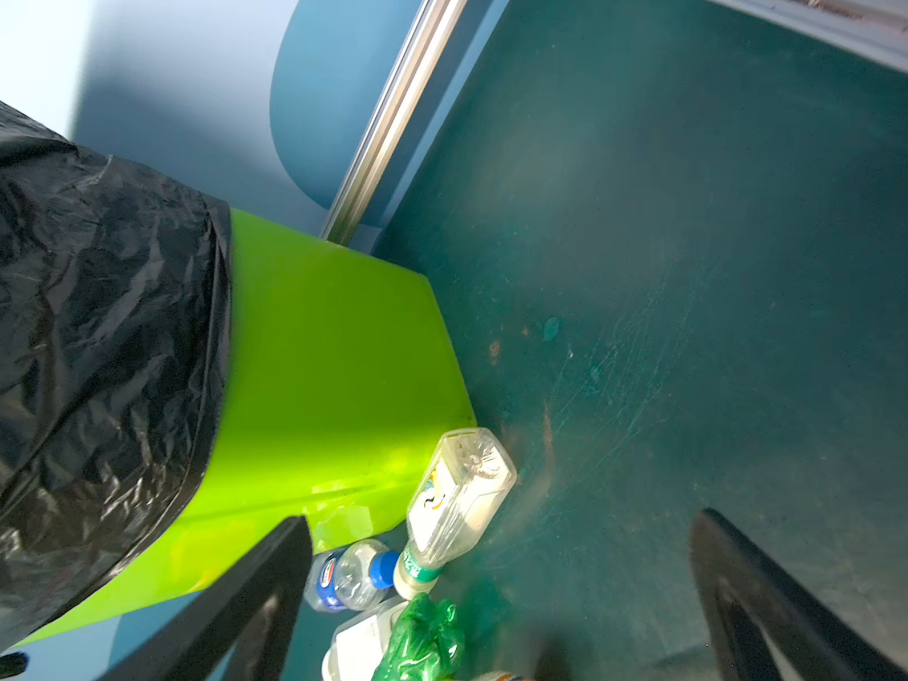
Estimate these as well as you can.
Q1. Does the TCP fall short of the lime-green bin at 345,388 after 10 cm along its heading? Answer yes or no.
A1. yes

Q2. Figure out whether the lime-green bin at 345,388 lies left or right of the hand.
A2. left

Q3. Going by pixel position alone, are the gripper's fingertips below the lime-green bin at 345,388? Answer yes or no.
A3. yes

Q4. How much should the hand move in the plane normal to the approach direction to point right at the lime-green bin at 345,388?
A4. left by 10.4 cm; down by 9.3 cm

